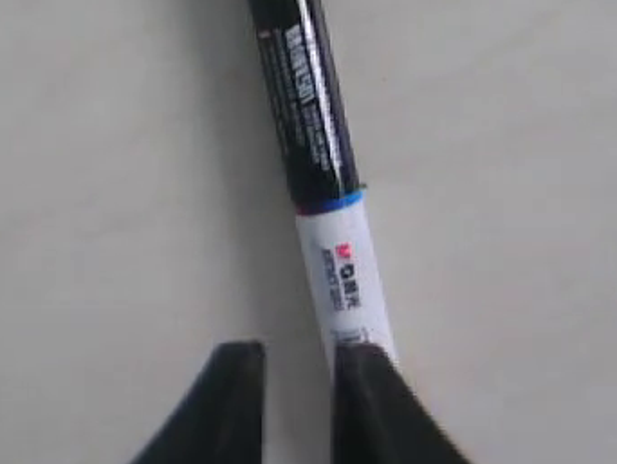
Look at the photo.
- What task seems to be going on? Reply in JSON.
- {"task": "picking up a marker"}
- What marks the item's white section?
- Small red and black printing
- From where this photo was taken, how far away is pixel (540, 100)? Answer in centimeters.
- about 19.0 centimetres
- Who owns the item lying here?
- Can't tell from the photo
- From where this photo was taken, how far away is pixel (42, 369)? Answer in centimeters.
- about 21.2 centimetres
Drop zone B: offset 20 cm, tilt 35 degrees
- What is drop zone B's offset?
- 20 cm
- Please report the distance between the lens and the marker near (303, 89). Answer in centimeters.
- about 18.1 centimetres
